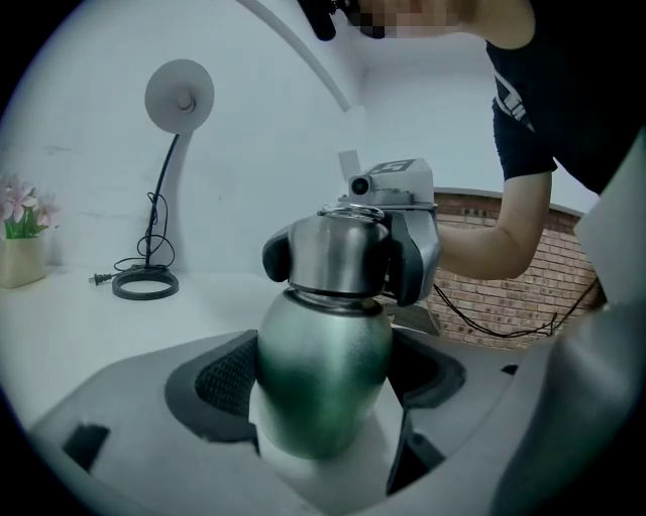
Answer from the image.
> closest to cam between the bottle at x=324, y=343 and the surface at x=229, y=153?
The bottle at x=324, y=343, by the look of it.
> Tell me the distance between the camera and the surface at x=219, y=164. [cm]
It's 40.6 cm away.
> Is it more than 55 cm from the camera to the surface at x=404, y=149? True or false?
true
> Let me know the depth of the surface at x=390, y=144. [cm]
Maybe 91.9 cm.
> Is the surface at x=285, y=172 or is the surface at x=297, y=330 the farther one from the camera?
It would be the surface at x=285, y=172.
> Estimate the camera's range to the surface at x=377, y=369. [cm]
That's 6.9 cm.
